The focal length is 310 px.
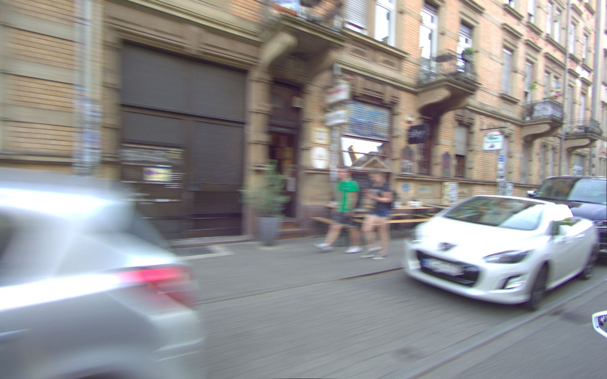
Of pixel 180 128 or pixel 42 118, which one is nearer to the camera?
pixel 42 118

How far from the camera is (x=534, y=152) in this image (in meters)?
15.9

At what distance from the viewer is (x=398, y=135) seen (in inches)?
387

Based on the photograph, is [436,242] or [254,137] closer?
[436,242]

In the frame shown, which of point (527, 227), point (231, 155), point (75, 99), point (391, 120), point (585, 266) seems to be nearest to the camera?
point (527, 227)

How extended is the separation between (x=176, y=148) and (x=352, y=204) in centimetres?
368

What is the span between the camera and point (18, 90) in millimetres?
4751

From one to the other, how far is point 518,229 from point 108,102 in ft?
22.4

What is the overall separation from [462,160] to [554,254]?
343 inches

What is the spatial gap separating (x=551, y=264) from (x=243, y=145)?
19.3ft

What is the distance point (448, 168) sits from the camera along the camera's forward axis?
11504 millimetres

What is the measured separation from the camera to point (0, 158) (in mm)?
4627

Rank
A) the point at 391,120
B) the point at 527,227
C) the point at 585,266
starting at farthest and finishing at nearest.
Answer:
the point at 391,120
the point at 585,266
the point at 527,227

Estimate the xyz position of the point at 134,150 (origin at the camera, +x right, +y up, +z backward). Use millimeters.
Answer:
(-3235, 756, -5886)

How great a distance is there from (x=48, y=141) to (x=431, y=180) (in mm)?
10401

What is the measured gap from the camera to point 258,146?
7.07 metres

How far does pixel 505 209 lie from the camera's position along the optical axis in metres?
6.51

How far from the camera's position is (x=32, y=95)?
16.0ft

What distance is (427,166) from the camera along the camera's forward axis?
36.4ft

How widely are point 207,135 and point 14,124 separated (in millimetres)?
3005

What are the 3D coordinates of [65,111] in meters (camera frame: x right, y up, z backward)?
(-3.94, 1.27, -5.10)

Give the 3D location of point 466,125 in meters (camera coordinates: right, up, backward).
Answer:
(6.36, 2.53, -12.31)

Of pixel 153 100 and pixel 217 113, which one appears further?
pixel 217 113
